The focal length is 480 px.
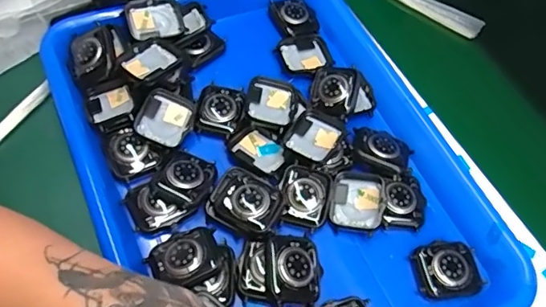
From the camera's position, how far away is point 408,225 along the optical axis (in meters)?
0.34

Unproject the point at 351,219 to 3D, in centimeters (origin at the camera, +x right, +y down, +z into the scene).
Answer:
(5.5, 4.7, 33.9)

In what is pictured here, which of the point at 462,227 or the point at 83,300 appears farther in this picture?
the point at 462,227

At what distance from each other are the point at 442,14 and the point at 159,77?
284 mm

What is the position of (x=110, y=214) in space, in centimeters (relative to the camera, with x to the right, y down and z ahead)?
(-11.0, 4.2, 32.6)

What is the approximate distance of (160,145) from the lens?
1.136 ft

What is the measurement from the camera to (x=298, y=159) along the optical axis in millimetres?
347

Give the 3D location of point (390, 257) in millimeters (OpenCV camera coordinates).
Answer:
(82, 73, 336)

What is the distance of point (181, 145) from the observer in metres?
0.35

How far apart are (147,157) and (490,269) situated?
25.1 centimetres

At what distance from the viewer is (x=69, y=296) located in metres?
0.23

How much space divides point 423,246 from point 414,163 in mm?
68

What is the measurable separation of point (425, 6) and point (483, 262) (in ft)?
0.85

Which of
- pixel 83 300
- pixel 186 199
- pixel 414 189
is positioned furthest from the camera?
pixel 414 189

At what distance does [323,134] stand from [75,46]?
0.658ft

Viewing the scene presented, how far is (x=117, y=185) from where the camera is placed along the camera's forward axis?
1.102ft

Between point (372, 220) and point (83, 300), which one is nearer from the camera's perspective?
point (83, 300)

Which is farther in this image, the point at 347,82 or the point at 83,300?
the point at 347,82

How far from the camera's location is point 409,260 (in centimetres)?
33.4

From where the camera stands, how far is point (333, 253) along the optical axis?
335 millimetres

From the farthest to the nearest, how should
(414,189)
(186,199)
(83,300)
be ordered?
(414,189) > (186,199) > (83,300)

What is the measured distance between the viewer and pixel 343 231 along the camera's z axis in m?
0.34
